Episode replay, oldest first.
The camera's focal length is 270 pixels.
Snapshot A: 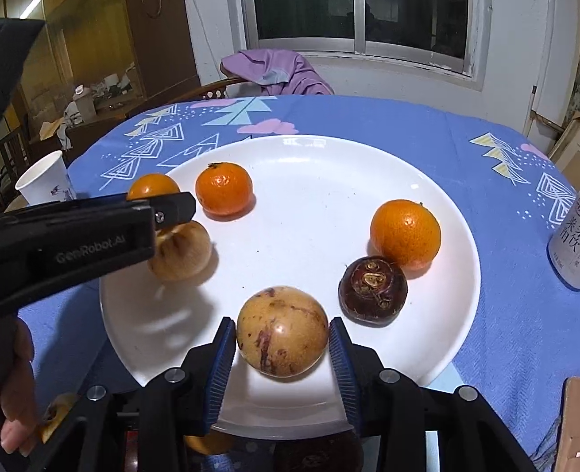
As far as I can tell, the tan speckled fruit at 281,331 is 0.113 m from the camera.
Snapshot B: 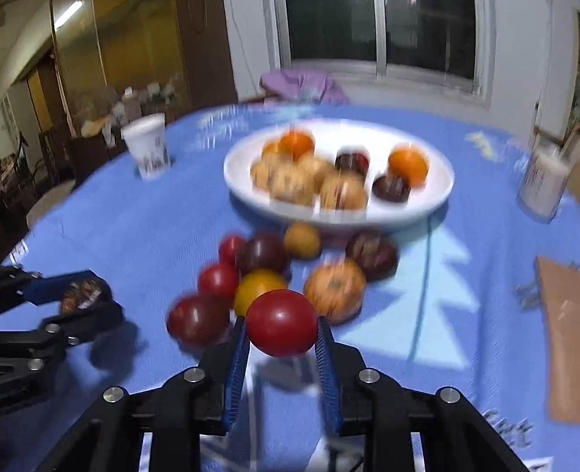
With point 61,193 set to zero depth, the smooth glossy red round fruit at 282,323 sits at -1.200 m.
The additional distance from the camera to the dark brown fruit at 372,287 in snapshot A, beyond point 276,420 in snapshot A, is 0.044 m.
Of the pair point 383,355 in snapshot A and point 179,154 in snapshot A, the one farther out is point 179,154 in snapshot A.
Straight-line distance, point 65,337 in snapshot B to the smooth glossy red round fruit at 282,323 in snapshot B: 0.113 m.
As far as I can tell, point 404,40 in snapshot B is 1.064 m from the camera.
